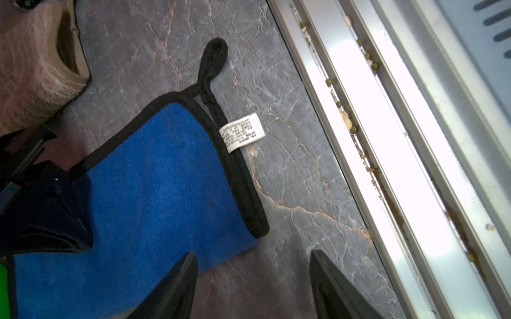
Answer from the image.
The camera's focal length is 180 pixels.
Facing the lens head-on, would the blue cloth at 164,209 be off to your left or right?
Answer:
right
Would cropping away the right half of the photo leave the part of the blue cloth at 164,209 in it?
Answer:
yes
